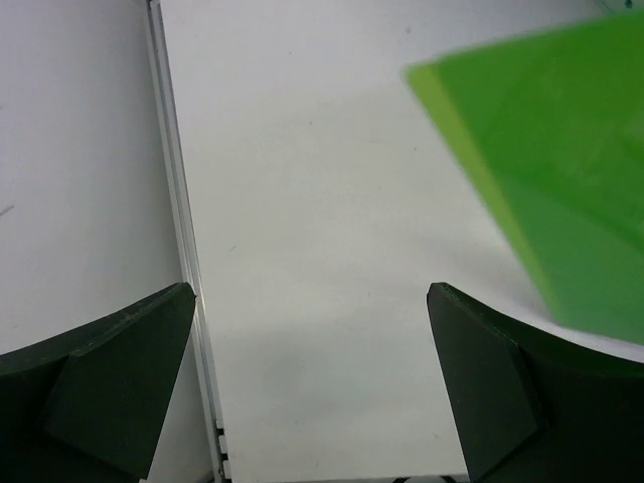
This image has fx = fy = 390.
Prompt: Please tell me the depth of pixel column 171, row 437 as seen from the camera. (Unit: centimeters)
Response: Roughly 51.5 centimeters from the viewpoint.

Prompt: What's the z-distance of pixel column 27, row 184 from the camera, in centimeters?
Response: The camera is 41.2 centimeters from pixel column 27, row 184.

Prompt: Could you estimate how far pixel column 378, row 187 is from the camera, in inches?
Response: Roughly 16.1 inches.

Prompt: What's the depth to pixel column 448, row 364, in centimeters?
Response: I'd estimate 12.8 centimeters.

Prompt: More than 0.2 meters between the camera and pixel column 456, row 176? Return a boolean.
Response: True

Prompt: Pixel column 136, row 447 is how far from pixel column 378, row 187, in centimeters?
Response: About 34.2 centimeters.

